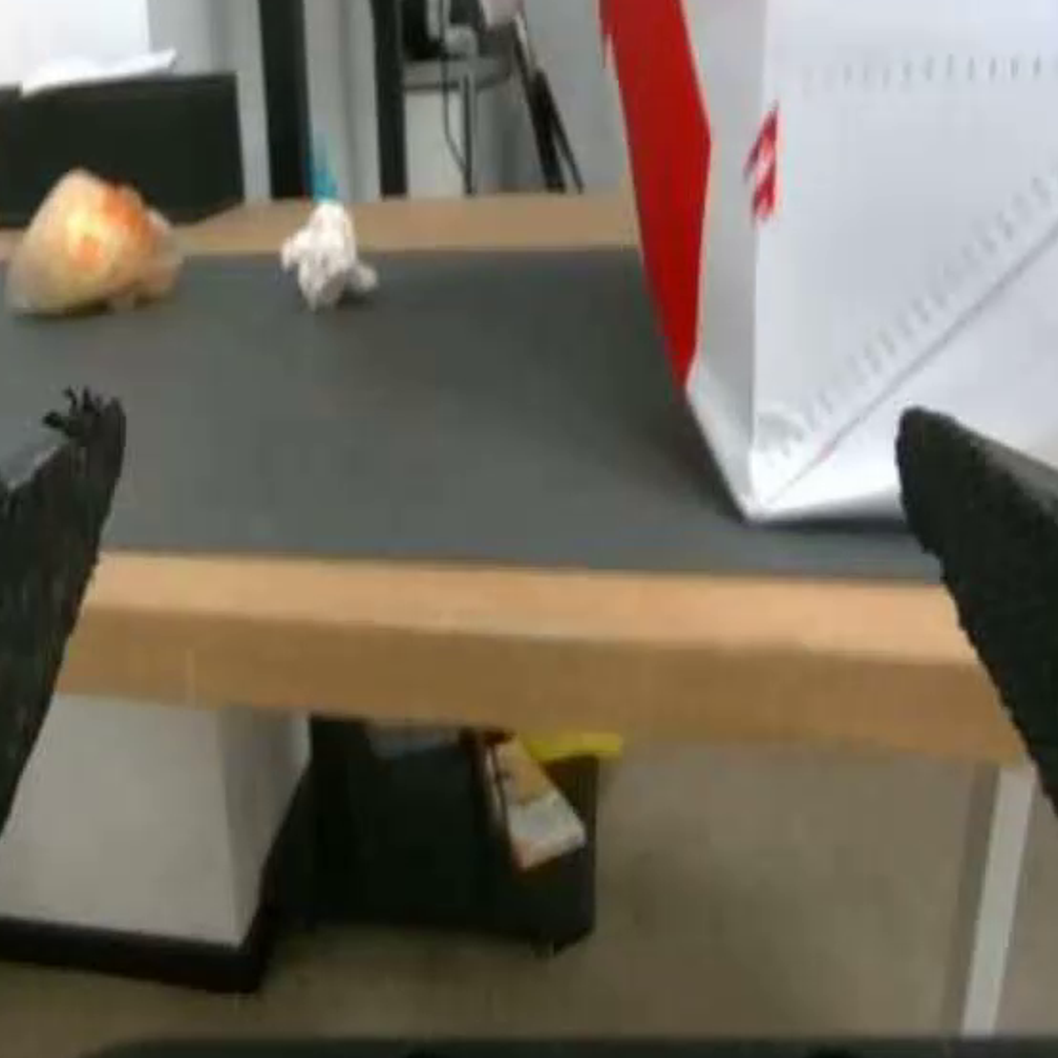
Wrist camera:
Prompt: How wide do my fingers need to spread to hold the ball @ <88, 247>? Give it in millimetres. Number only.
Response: 92

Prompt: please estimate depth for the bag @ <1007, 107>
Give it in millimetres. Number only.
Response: 237

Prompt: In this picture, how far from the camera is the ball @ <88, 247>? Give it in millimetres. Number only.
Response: 527

